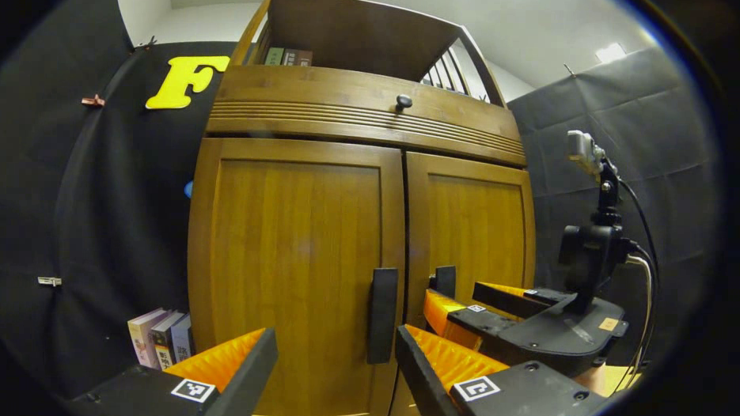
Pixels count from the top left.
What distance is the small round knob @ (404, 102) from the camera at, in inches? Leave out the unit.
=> 14.0
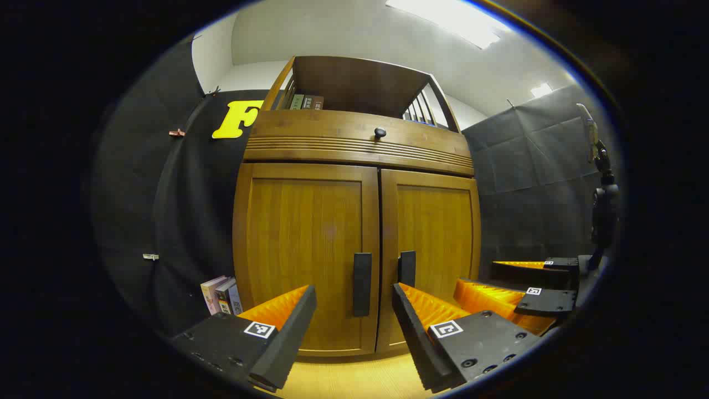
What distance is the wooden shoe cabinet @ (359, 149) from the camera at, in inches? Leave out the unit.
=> 14.0
